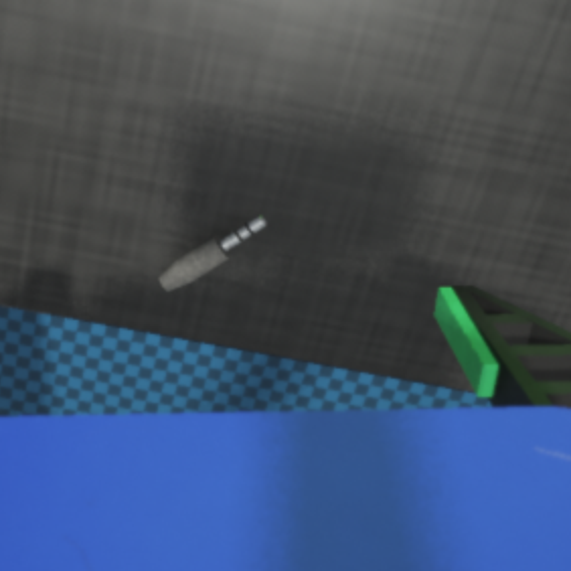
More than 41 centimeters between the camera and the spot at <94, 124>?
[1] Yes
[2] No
[2]

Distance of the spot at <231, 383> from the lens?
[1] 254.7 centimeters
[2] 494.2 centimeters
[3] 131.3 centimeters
[3]

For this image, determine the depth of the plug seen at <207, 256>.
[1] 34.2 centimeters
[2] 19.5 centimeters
[2]

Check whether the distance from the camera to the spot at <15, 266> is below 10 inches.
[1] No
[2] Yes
[2]

